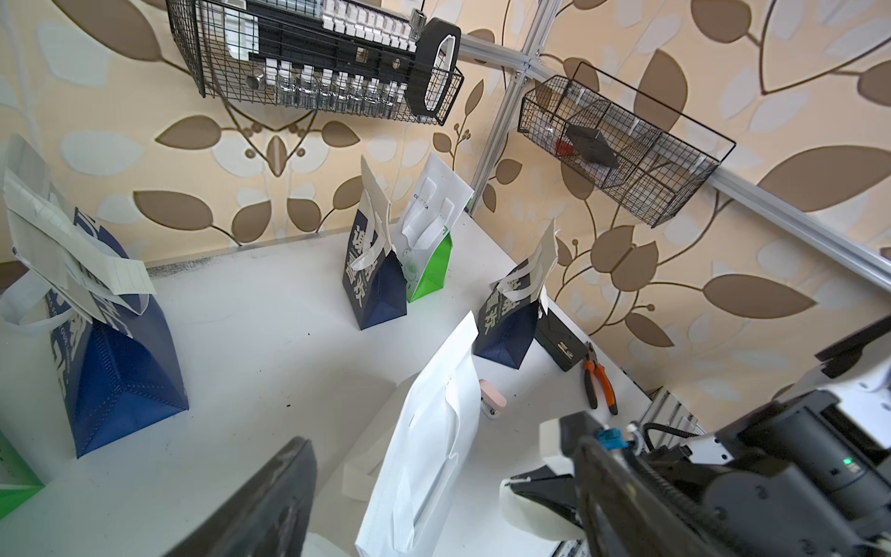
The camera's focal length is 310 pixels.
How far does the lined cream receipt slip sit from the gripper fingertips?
446 millimetres
